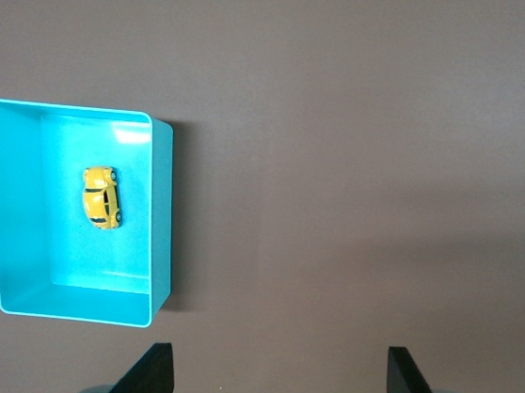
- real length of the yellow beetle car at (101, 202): 4.1 inches
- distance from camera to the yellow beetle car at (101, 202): 23.1 inches
